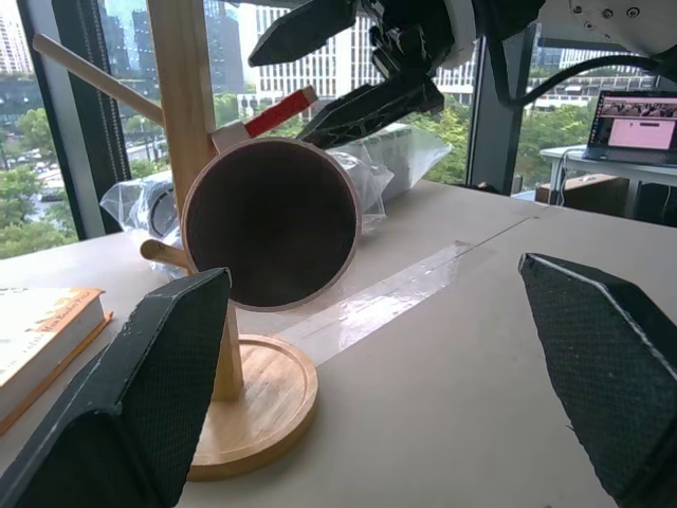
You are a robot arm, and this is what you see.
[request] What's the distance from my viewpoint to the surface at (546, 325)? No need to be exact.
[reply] About 4 in
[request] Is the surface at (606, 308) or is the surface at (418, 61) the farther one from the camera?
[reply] The surface at (418, 61)
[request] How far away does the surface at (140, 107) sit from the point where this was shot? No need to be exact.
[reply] About 8 in
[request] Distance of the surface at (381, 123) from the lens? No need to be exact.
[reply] About 9 in
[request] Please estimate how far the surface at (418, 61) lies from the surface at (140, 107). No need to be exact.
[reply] About 6 in
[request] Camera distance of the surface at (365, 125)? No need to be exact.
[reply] About 9 in
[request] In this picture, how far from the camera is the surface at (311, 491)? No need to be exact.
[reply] About 9 in
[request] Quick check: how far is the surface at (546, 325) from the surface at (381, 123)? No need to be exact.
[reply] About 7 in
